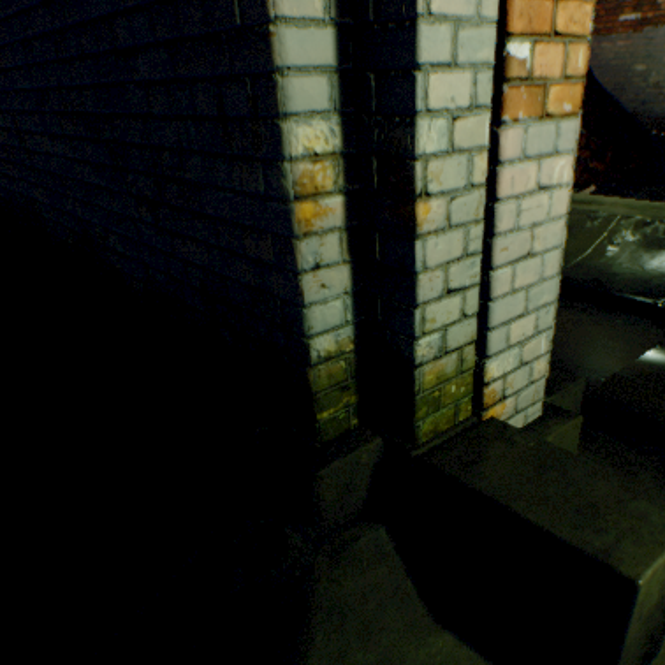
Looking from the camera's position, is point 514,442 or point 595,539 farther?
point 514,442

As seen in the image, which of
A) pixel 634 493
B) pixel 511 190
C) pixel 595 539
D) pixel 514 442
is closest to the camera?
pixel 595 539

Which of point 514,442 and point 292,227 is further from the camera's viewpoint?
point 514,442

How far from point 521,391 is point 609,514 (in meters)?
0.62

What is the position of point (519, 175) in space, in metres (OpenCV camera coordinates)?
(0.52, -0.42, 1.57)

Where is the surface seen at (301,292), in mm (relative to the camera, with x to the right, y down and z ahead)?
(-76, -99, 1563)

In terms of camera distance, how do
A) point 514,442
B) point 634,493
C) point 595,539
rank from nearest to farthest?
point 595,539 → point 634,493 → point 514,442

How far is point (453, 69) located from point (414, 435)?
973 mm

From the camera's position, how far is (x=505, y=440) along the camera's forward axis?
5.53 ft

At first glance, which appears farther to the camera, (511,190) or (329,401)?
(329,401)

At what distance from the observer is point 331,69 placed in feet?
4.70

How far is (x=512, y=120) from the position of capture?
4.89 feet

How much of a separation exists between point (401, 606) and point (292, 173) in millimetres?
1220

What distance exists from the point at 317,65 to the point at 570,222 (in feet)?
16.7

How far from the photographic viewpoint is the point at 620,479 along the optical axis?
1463 mm

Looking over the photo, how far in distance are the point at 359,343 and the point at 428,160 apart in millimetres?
576

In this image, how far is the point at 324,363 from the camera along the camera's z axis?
5.47ft

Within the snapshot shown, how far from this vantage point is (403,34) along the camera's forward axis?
132 cm

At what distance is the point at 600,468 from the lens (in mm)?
1514

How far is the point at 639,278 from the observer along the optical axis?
186 inches

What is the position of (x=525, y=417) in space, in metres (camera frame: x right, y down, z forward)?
(0.71, 0.31, 1.97)

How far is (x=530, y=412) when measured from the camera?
199 centimetres

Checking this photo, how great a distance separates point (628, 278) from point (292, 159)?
4268mm
